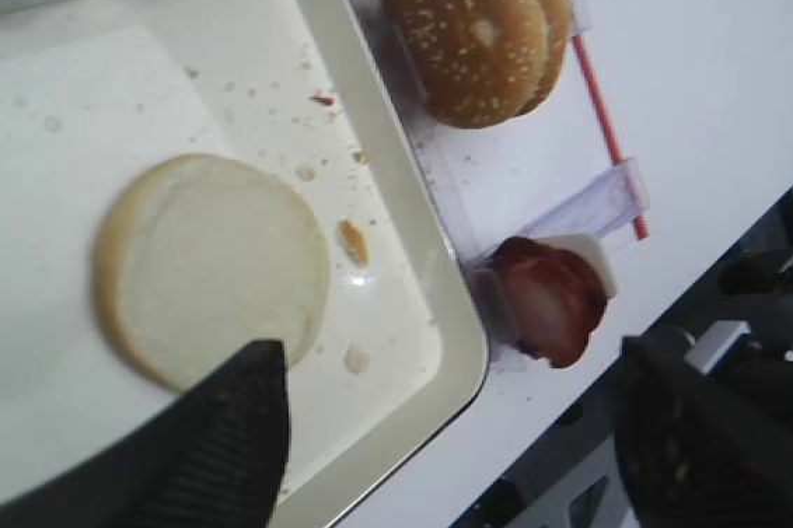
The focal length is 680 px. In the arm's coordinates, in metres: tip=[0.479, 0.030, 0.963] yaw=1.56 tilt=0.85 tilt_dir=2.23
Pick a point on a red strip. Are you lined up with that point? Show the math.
Red strip: at (583, 58)
Spot straight below the gripper: (127, 350)
Gap right in the picture ≈ 0.264 m
Gap up in the picture ≈ 0.172 m
Picture right, in the arm's axes = (cos(yaw), sin(yaw)) = (cos(1.56), sin(1.56)) = (0.011, 1.000)
Picture up, in the arm's axes = (-sin(yaw), cos(yaw)) = (-1.000, 0.011)
Move = gap right × picture right + gap up × picture up = 0.264 × (0.011, 1.000) + 0.172 × (-1.000, 0.011) = (-0.169, 0.266) m
Goal = tip + move = (0.479, 0.030) + (-0.169, 0.266) = (0.310, 0.296) m
Length of the move = √((-0.169)² + 0.266²) = 0.315 m
Lined up (within 0.02 m)? 0.315 ≥ 0.02, so no
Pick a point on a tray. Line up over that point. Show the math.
Tray: at (206, 60)
Spot straight below the gripper: (127, 350)
Gap right in the picture ≈ 0.024 m
Gap up in the picture ≈ 0.113 m
Picture right, in the arm's axes = (cos(yaw), sin(yaw)) = (cos(1.56), sin(1.56)) = (0.011, 1.000)
Picture up, in the arm's axes = (-sin(yaw), cos(yaw)) = (-1.000, 0.011)
Move = gap right × picture right + gap up × picture up = 0.024 × (0.011, 1.000) + 0.113 × (-1.000, 0.011) = (-0.113, 0.025) m
Goal = tip + move = (0.479, 0.030) + (-0.113, 0.025) = (0.366, 0.055) m
Length of the move = √((-0.113)² + 0.025²) = 0.116 m
Lined up already (within 0.02 m)? 0.116 ≥ 0.02, so no
